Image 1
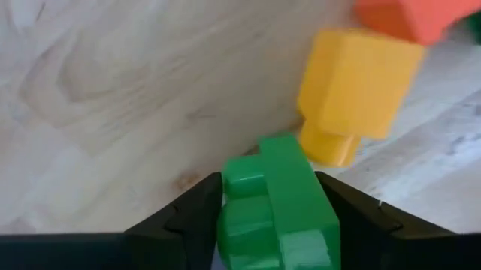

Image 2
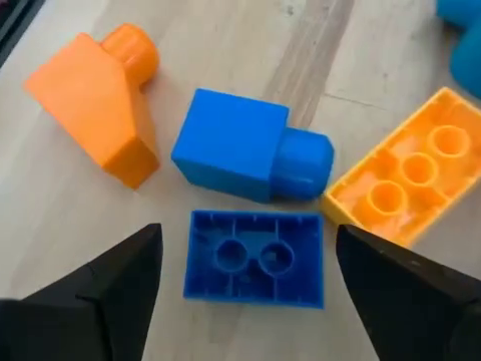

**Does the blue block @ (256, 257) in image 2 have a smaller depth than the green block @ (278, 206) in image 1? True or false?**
False

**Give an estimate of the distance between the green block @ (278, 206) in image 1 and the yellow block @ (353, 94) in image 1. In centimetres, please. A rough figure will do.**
6 cm

